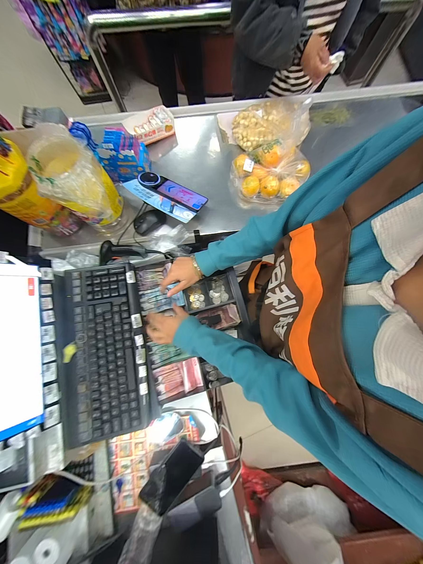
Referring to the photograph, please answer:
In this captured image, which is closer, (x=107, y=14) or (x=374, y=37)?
(x=107, y=14)

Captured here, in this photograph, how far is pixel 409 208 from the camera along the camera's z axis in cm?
16.3

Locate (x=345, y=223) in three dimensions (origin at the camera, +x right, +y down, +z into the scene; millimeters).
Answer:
(162, -71, 224)

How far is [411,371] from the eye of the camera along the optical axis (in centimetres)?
13.6

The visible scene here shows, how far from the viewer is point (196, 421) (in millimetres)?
524

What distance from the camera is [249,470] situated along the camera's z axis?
1183 mm

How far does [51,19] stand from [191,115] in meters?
1.810

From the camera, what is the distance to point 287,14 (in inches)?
19.94

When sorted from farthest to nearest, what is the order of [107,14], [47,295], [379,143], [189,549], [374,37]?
[374,37] → [107,14] → [189,549] → [47,295] → [379,143]

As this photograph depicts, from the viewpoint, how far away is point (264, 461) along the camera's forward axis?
1.221 meters

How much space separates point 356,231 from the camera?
8.40 inches

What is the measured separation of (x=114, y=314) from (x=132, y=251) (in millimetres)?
218

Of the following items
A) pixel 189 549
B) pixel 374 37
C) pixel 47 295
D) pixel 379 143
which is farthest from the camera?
pixel 374 37

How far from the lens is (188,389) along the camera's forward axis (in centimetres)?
49.3

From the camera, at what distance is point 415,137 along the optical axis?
17.0 cm

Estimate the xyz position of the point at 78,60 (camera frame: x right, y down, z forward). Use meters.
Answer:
(-1.146, -1.916, 1.595)

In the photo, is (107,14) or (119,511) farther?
(107,14)

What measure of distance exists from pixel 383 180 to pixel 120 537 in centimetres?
88.9

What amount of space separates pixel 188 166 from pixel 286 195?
37.1 cm

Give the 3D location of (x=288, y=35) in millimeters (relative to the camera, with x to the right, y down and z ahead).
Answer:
(217, -695, 520)

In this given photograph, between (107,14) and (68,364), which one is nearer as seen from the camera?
(68,364)

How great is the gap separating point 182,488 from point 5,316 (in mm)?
567

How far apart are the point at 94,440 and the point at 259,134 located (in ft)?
3.164
